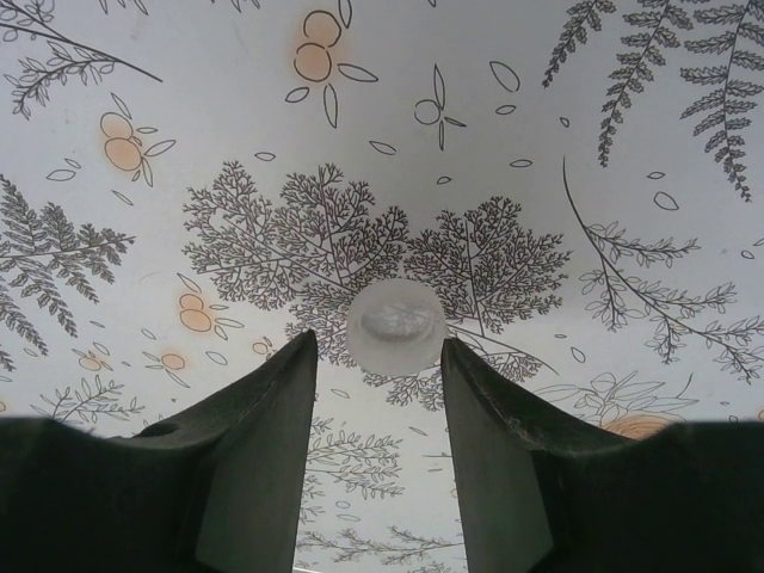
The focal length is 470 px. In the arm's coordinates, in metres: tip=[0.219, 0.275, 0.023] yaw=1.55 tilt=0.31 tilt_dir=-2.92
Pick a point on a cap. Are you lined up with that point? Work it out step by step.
Cap: pixel (396, 325)
Spot straight below the gripper: (380, 332)
Offset right in the image ≈ 0.006 m
Offset up in the image ≈ 0.002 m
Image right, in the arm's axes = (cos(yaw), sin(yaw)) = (cos(1.55), sin(1.55)) = (0.021, 1.000)
Image up, in the arm's axes = (-sin(yaw), cos(yaw)) = (-1.000, 0.021)
Move = offset right · image right + offset up · image up = 0.006 · (0.021, 1.000) + 0.002 · (-1.000, 0.021) = (-0.002, 0.006) m
Goal = tip + move = (0.219, 0.275) + (-0.002, 0.006) = (0.217, 0.281) m
Distance to move = √((-0.002)² + 0.006²) = 0.006 m
Lined up (within 0.02 m)? 0.006 < 0.02, so yes
